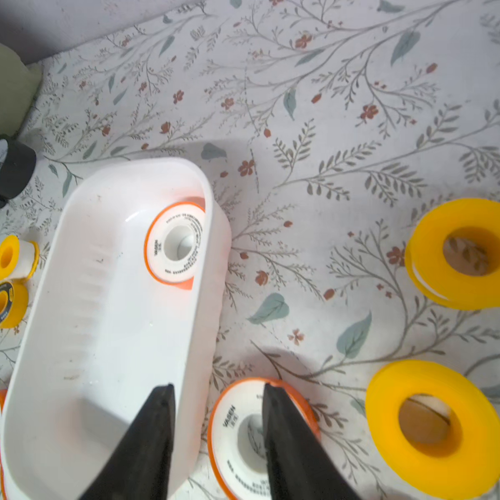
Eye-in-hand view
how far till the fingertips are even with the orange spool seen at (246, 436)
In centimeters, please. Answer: 5.9 centimeters
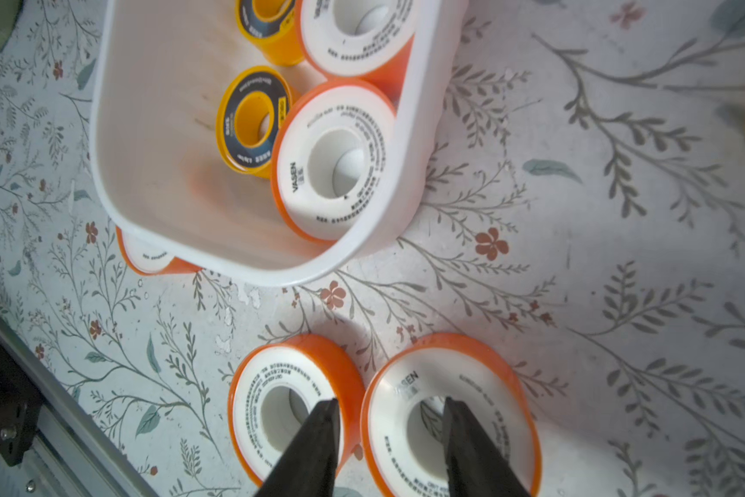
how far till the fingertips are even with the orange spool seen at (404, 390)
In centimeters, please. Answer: 2.2 centimeters
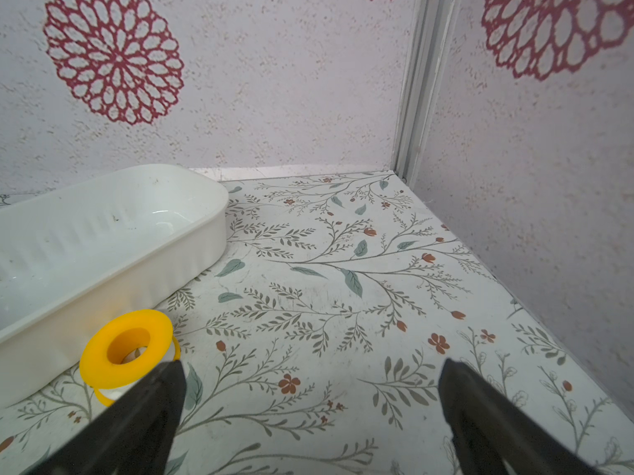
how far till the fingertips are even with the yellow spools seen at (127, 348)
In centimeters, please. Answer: 8.8 centimeters
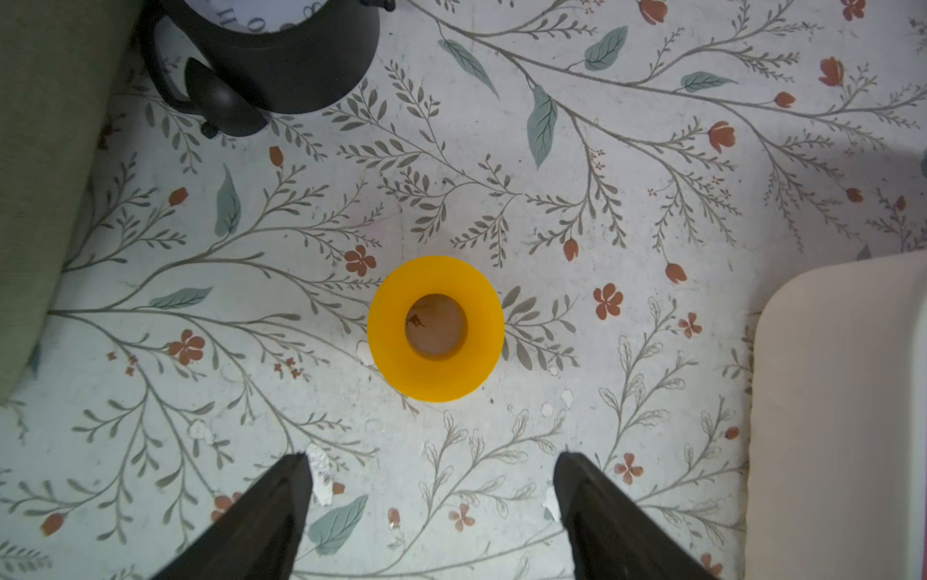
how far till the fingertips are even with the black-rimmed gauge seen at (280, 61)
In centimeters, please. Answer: 9.1 centimeters
